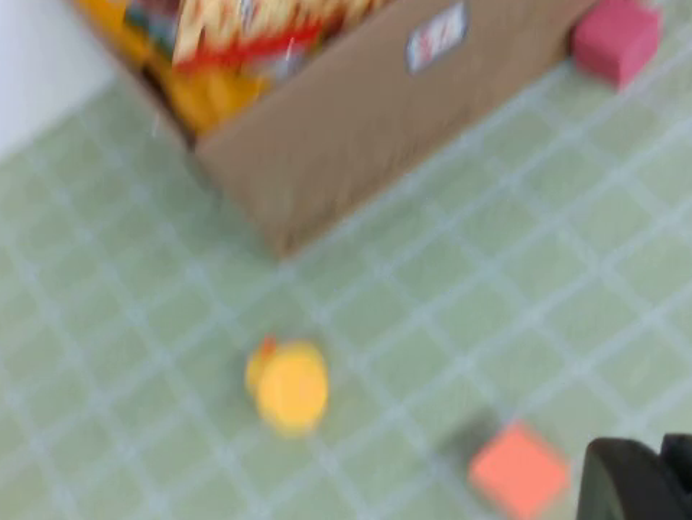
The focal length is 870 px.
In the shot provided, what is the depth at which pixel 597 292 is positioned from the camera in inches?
19.42

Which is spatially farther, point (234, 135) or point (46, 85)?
point (46, 85)

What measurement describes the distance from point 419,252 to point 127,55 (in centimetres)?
20.1

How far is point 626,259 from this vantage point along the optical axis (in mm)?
498

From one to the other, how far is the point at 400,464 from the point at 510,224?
155 mm

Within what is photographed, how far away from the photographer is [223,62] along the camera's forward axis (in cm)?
44.7

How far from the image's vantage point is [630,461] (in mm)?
102

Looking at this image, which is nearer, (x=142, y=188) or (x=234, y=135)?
(x=234, y=135)

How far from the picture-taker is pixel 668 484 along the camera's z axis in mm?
96

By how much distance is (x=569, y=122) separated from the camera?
54.1 cm

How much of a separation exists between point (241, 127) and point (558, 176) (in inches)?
8.39

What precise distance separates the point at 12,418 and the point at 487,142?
0.34 m

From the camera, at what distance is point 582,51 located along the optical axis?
1.782ft

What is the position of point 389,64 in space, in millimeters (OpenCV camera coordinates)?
(21, -98, 441)

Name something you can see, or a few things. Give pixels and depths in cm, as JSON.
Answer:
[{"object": "orange cube", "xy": [516, 471], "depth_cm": 43.3}]

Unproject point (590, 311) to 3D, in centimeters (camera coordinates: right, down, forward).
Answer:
(13.4, 2.8, 49.0)

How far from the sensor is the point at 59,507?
0.50 m
